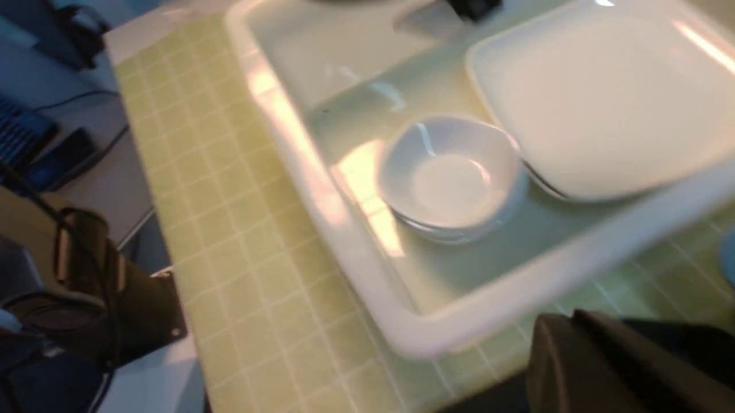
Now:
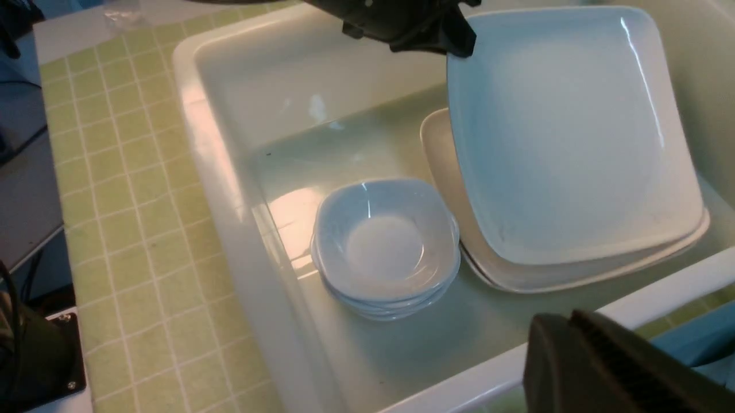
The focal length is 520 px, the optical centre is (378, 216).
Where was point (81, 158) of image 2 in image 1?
[160, 139]
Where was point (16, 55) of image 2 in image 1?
[93, 67]
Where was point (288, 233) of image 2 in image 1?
[354, 179]
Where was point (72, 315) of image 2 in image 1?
[169, 273]
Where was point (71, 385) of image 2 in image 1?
[175, 332]
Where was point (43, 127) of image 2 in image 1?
[125, 126]
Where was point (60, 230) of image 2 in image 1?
[151, 212]
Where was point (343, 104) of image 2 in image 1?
[392, 52]
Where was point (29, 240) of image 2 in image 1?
[124, 226]
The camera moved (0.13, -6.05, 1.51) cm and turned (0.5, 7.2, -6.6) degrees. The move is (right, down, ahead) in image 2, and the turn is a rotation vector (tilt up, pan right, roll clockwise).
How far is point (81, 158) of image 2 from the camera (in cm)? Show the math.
Same point in image 1: (160, 139)
Lens distortion: small
With the camera's turn undone = (160, 139) rotated by (-0.5, -7.2, 6.6) degrees = (90, 109)
Parallax in y = 109 - 158 = -49 px
Pixels from centre = 109 - 216 = -107 px
Depth = (focal length * move down - pixels from centre * move ahead) / parallax = (520 * (-6.05) - (-107) * 1.51) / (-49) = (-3146 - (-161.57)) / (-49) = -2984.43 / (-49) = 60.9 cm
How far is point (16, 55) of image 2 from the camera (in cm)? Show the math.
Same point in image 1: (93, 67)
Lens distortion: small
With the camera's turn undone = (93, 67) rotated by (-0.5, -7.2, 6.6) degrees = (23, 22)
Parallax in y = 22 - 55 = -33 px
Pixels from centre = 22 - 216 = -194 px
Depth = (focal length * move down - pixels from centre * move ahead) / parallax = (520 * (-6.05) - (-194) * 1.51) / (-33) = (-3146 - (-292.94)) / (-33) = -2853.06 / (-33) = 86.5 cm
